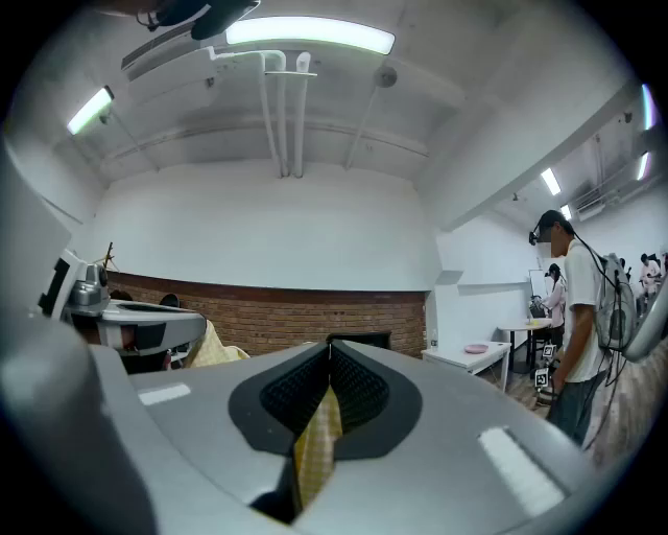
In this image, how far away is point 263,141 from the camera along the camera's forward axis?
152.5 centimetres

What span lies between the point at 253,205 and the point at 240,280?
83.5 centimetres

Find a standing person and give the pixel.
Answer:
(572, 324)

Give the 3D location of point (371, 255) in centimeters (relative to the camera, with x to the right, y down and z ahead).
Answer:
(41.2, -11.0, 166.3)

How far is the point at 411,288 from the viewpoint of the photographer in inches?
65.10

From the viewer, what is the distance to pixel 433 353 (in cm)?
130.3

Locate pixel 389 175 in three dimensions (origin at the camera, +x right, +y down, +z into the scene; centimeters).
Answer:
(83.3, -132.3, 204.4)

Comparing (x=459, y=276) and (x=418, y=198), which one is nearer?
(x=459, y=276)

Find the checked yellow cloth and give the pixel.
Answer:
(317, 450)

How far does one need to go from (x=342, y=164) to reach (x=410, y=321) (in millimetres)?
2186

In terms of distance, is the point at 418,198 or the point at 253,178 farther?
the point at 418,198

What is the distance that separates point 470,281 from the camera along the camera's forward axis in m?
1.84

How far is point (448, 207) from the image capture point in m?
1.54

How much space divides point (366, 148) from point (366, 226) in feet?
3.28

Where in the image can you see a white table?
(470, 356)

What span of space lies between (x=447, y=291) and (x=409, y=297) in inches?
18.81

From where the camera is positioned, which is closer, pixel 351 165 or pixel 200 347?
pixel 200 347

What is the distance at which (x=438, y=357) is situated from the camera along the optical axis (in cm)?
118.6

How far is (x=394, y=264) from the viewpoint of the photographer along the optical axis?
1.68m

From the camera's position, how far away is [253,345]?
137.1cm
